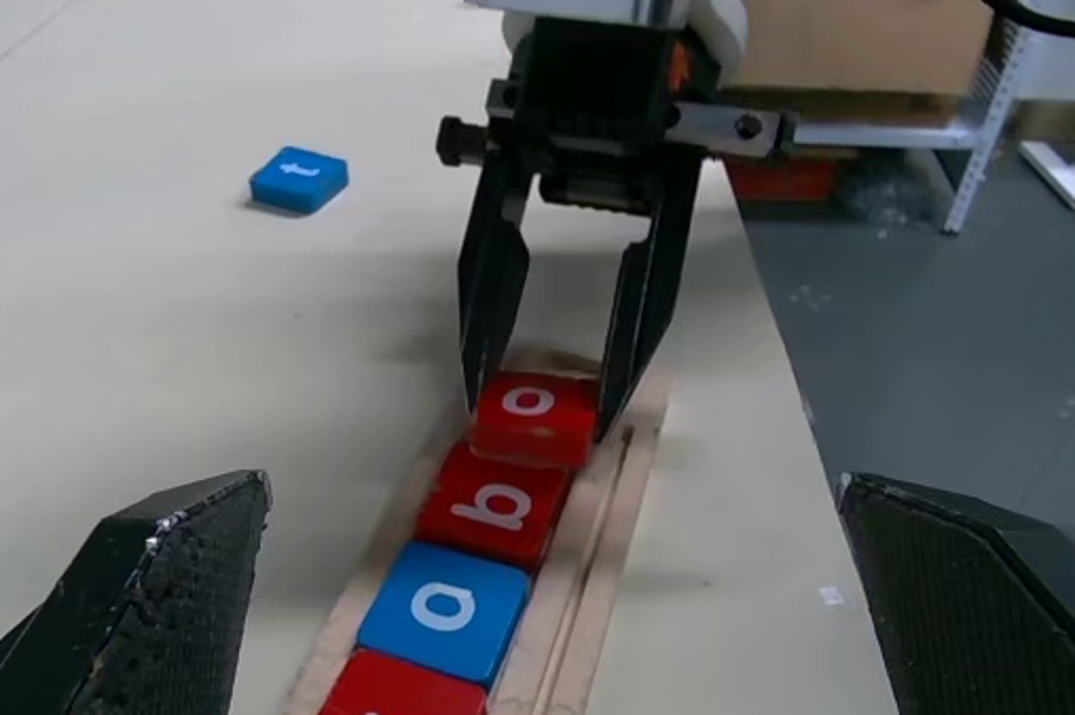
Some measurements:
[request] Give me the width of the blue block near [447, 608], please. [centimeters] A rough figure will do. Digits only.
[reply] 3
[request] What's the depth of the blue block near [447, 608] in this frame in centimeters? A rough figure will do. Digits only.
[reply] 19
